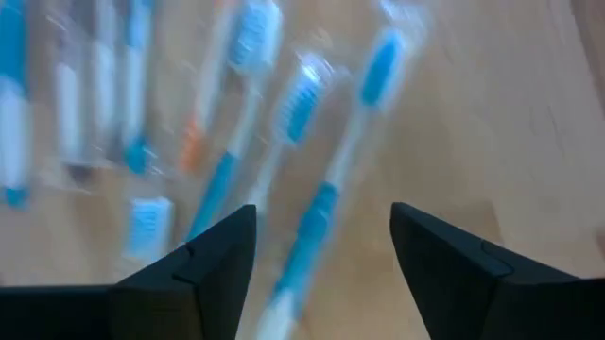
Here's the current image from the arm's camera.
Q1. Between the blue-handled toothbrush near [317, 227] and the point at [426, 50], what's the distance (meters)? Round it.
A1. About 0.09 m.

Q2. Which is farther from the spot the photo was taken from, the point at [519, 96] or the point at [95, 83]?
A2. The point at [95, 83].

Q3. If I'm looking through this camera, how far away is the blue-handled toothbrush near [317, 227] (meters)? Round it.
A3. About 0.14 m.

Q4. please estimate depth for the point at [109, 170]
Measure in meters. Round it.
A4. About 0.16 m.

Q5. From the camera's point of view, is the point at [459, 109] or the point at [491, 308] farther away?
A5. The point at [459, 109].

